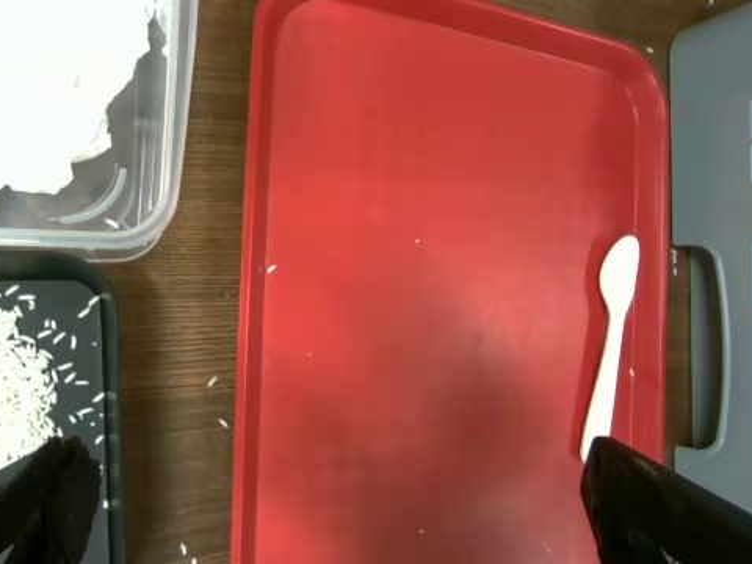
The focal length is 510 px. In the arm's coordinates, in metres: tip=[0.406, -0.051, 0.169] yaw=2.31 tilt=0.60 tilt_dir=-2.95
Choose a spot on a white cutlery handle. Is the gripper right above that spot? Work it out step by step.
White cutlery handle: at (602, 398)
Spot straight below the gripper: (223, 363)
Offset right in the image ≈ 0.250 m
Offset up in the image ≈ -0.030 m
Image right, in the arm's axes = (cos(yaw), sin(yaw)) = (cos(2.31), sin(2.31)) = (-0.674, 0.739)
Image up, in the arm's axes = (-sin(yaw), cos(yaw)) = (-0.739, -0.674)
Move = offset right × image right + offset up × image up = 0.250 × (-0.674, 0.739) + (-0.030) × (-0.739, -0.674) = (-0.146, 0.205) m
Goal = tip + move = (0.406, -0.051) + (-0.146, 0.205) = (0.260, 0.154) m
Length of the move = √((-0.146)² + 0.205²) = 0.252 m
Lined up (within 0.02 m)? 0.252 ≥ 0.02, so no
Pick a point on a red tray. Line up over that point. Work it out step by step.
Red tray: at (456, 165)
Spot straight below the gripper: (223, 363)
Offset right in the image ≈ 0.140 m
Offset up in the image ≈ 0.118 m
Image right, in the arm's axes = (cos(yaw), sin(yaw)) = (cos(2.31), sin(2.31)) = (-0.674, 0.739)
Image up, in the arm's axes = (-sin(yaw), cos(yaw)) = (-0.739, -0.674)
Move = offset right × image right + offset up × image up = 0.140 × (-0.674, 0.739) + 0.118 × (-0.739, -0.674) = (-0.182, 0.024) m
Goal = tip + move = (0.406, -0.051) + (-0.182, 0.024) = (0.224, -0.027) m
Length of the move = √((-0.182)² + 0.024²) = 0.184 m
Lined up before moving (within 0.02 m)? 0.184 ≥ 0.02, so no
